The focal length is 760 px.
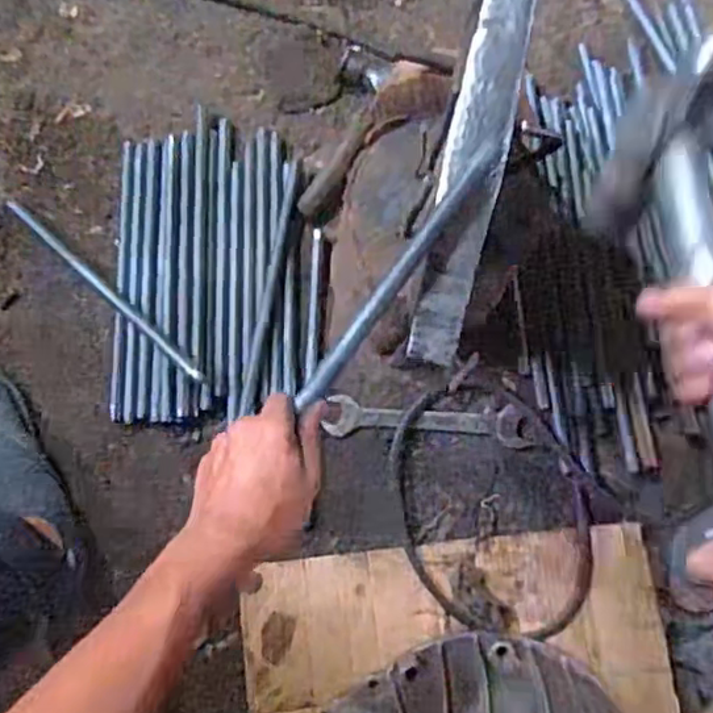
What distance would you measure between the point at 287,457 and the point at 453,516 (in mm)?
406

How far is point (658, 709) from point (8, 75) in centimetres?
103.2

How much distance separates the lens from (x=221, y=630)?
0.839 meters

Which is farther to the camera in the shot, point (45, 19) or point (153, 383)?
point (45, 19)

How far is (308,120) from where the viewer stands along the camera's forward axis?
0.925 metres

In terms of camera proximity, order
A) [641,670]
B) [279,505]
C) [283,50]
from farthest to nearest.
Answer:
[283,50] → [641,670] → [279,505]

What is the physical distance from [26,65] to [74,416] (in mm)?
448

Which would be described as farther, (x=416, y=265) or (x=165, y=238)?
(x=165, y=238)

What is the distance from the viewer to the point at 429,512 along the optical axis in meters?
0.858

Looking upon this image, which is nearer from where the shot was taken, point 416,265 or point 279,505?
point 279,505

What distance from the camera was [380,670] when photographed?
82.0cm

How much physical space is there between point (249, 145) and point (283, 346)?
256 mm

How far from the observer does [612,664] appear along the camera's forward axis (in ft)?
2.686

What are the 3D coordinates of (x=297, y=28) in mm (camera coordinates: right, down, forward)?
(-74, -413, 937)

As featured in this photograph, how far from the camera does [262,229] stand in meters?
0.887

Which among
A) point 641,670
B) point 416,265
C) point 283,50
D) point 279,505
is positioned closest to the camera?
point 279,505

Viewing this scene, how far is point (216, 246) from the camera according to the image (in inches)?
34.61

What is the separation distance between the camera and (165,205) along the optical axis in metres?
0.879

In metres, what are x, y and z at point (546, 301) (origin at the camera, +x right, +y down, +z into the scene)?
(0.215, -0.063, 0.862)

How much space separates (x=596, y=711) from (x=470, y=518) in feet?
0.718

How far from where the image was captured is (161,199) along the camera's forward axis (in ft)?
2.883

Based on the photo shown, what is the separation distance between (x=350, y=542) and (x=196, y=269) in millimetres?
355

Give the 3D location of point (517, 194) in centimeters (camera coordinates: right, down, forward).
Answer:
(18.2, -18.5, 85.7)
